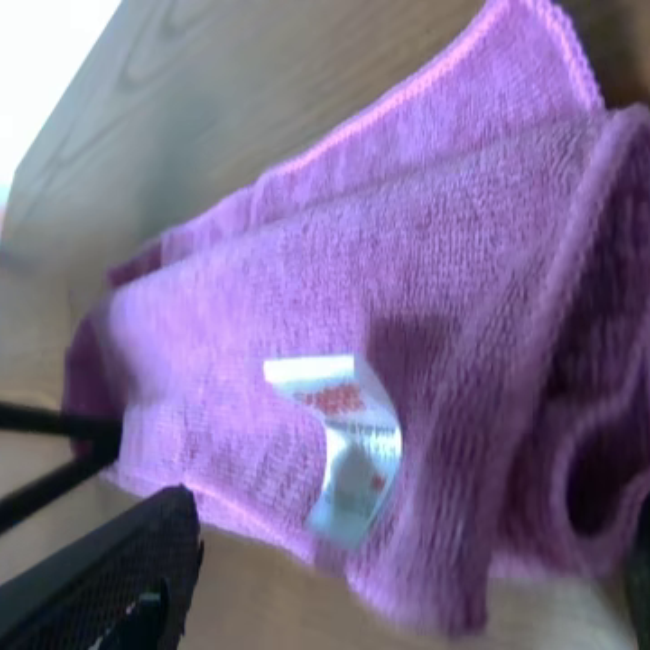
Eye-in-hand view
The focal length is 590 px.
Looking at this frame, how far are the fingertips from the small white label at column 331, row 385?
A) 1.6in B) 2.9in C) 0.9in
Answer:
A
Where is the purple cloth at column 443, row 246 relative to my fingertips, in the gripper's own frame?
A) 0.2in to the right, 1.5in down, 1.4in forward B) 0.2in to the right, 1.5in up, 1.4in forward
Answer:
B
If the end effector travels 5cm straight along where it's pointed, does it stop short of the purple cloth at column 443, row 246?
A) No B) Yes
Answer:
A
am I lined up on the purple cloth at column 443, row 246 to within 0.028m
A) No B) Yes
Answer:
A
